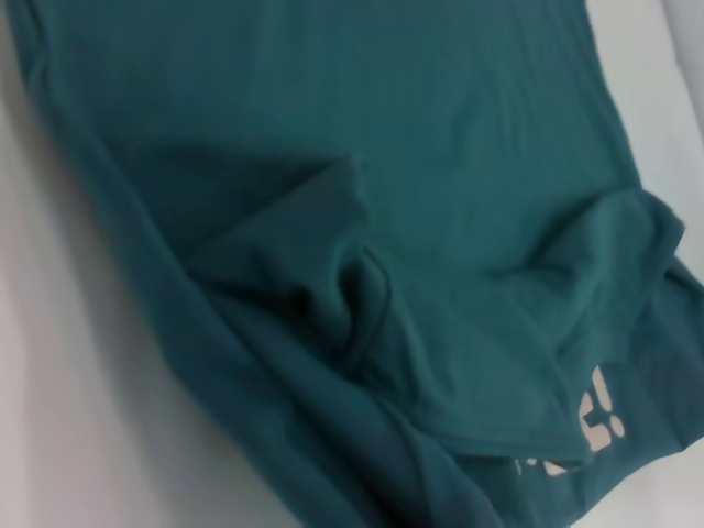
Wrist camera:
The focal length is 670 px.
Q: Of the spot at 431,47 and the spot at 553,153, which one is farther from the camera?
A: the spot at 553,153
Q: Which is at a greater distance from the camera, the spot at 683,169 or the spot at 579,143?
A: the spot at 683,169
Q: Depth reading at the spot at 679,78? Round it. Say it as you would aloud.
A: thirty-four inches
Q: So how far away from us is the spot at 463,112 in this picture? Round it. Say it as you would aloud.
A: fifteen inches
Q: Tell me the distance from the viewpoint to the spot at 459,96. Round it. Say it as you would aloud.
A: sixteen inches
